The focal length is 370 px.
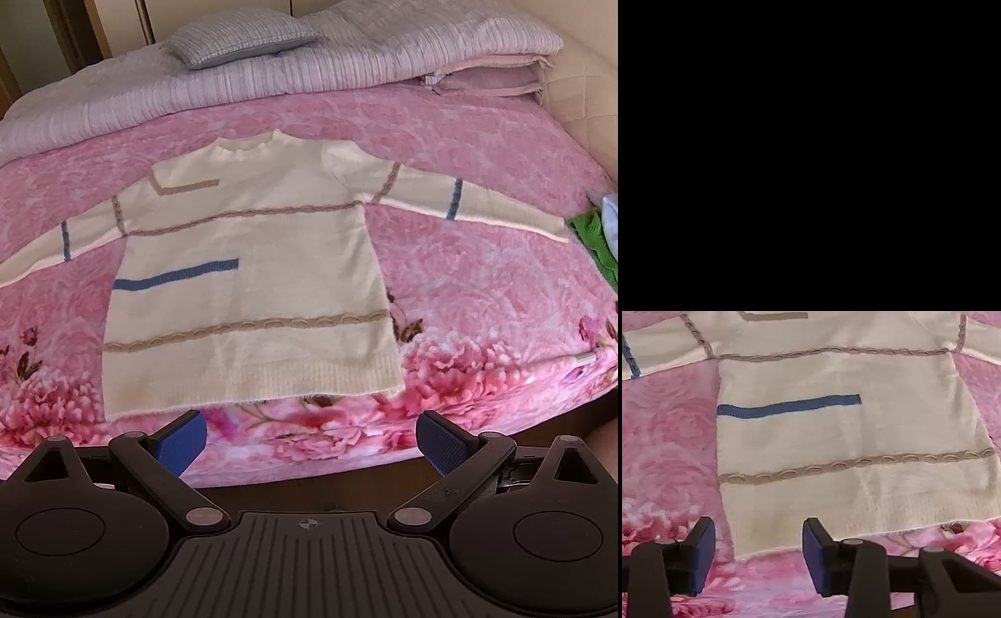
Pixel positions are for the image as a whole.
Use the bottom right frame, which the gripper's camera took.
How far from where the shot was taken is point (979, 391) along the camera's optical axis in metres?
0.612

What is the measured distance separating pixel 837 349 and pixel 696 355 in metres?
0.245

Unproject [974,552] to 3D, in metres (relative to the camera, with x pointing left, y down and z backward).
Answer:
(-0.245, 0.132, -0.500)

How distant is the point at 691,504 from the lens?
45.8 centimetres

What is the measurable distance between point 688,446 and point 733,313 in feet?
0.991

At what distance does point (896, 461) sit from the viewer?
51.2cm

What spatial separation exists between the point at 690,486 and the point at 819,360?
0.974ft

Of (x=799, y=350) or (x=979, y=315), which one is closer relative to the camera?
(x=799, y=350)

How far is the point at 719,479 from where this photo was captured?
47.4 centimetres

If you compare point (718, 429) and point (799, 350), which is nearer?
point (718, 429)

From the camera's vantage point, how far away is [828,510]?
47.0cm

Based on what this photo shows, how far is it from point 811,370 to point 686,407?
0.685ft

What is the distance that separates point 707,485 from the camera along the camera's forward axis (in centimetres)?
47.4

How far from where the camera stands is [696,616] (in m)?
0.443

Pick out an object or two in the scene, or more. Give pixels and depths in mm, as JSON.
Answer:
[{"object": "cream sweater", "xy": [845, 418], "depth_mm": 541}]

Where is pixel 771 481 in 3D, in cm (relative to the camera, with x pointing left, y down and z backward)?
(5.2, 2.2, -48.1)

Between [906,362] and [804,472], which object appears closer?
[804,472]

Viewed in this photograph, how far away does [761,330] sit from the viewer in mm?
628
